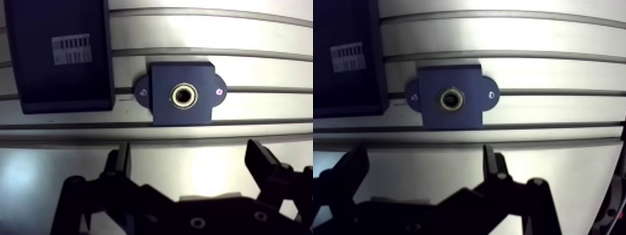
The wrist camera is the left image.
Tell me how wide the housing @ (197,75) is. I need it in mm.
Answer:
Approximately 79 mm.
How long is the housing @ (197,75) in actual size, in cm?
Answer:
11.8 cm end to end.
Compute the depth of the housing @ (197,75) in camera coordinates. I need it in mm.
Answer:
Roughly 272 mm.
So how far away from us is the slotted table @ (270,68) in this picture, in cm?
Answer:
Roughly 28.9 cm from the viewpoint.
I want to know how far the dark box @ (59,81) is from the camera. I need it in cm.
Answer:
Close to 29.5 cm.
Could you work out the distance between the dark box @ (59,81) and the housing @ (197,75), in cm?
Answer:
approx 17.5 cm
